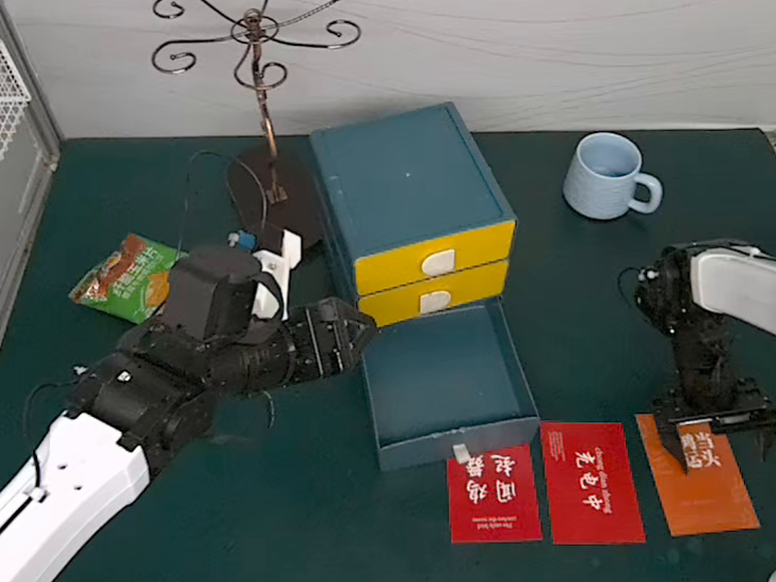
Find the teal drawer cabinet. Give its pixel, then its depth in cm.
(419, 221), 85.1 cm
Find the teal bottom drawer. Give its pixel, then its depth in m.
(437, 386), 0.958 m
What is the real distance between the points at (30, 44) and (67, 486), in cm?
81.8
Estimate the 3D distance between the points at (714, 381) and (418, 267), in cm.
33.0
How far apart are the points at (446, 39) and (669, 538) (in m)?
0.723
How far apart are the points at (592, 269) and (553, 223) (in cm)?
24.9
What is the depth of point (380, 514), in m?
0.876
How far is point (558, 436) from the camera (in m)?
0.928
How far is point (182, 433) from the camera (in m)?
0.550
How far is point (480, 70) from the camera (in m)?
1.196
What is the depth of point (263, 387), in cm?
66.1
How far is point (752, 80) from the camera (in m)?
1.191
